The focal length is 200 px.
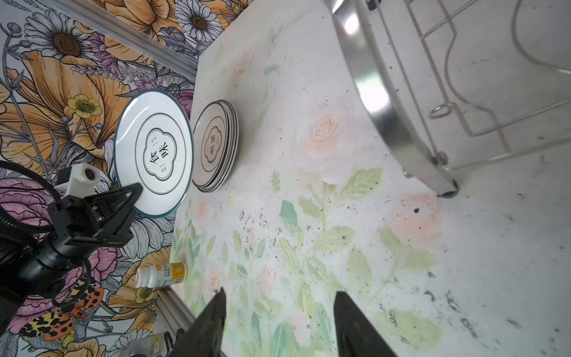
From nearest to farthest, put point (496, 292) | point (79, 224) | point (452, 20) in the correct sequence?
point (496, 292), point (452, 20), point (79, 224)

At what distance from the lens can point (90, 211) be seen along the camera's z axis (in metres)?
0.30

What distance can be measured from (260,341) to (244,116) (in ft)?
1.27

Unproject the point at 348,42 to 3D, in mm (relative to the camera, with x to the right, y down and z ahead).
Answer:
(31, -62, 91)

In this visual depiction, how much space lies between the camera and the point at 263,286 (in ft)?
1.05

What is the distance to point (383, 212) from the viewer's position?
0.21 m

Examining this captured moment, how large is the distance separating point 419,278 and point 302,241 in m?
0.14

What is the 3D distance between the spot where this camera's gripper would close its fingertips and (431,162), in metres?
0.11

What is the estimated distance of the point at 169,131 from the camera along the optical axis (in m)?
0.30

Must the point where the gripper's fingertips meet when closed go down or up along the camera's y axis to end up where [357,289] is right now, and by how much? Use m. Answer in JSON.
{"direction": "down", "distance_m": 0.053}

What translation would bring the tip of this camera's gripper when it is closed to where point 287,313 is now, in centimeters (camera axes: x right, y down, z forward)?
(1.1, 11.3, 18.8)

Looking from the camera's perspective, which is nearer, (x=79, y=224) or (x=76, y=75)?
(x=79, y=224)

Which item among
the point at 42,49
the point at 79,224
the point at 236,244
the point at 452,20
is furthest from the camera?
the point at 42,49

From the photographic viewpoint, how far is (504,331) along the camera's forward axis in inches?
5.65

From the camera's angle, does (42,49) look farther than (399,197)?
Yes

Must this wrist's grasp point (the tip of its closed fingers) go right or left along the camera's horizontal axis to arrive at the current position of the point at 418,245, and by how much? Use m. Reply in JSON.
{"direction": "right", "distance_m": 0.131}

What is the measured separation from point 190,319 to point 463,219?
1.864 feet

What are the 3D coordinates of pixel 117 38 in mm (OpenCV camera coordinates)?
(-471, -412, 582)

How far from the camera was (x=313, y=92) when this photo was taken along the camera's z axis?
299 mm

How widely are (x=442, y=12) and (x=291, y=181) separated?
235 millimetres

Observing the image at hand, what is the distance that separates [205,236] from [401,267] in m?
0.41

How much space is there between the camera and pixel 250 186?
1.243 feet

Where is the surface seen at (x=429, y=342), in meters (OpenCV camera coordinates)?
(0.130, 0.123, 0.172)

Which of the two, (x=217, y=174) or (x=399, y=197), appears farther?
(x=217, y=174)

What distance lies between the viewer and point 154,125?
1.026 feet

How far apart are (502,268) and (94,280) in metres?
0.82

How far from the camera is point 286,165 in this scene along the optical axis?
0.32 metres
